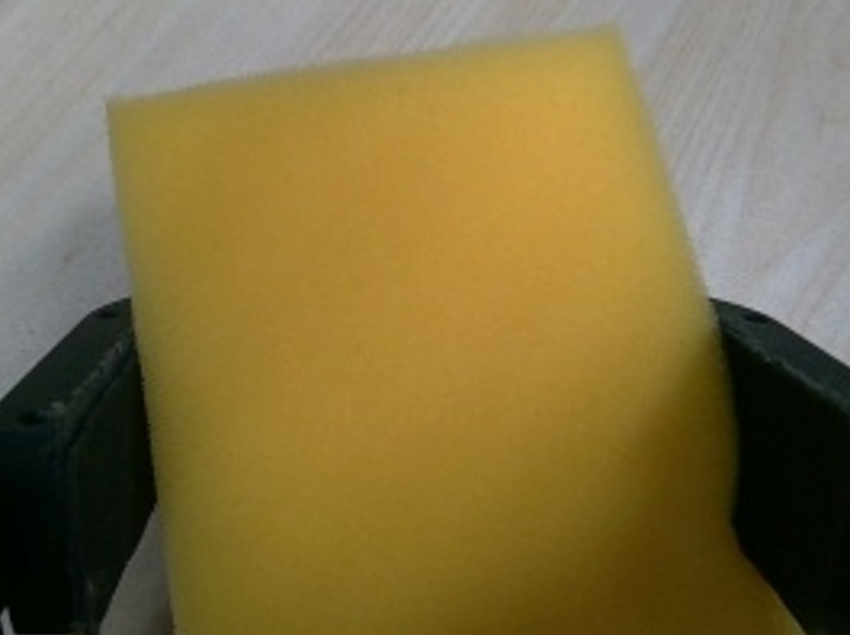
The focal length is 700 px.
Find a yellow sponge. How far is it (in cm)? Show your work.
Position in the image: (431, 360)
Edges: (152, 424), (717, 348)
Size in the image = sqrt((717 - 152)^2 + (424 - 348)^2) = 570 px
Real size: about 6.7 cm
Depth = focal length * real size / size in the image = 700 * 6.7 / 570 = 8.2 cm
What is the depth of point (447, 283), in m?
0.079
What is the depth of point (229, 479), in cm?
7.5
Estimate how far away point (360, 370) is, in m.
0.077
